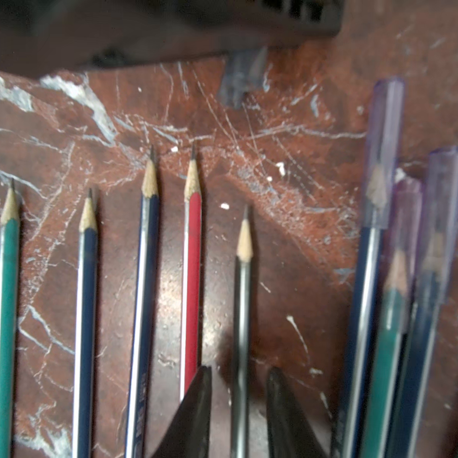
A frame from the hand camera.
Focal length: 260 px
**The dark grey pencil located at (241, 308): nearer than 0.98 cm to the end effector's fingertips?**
No

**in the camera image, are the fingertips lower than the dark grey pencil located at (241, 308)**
Yes

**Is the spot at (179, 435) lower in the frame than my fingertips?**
Yes

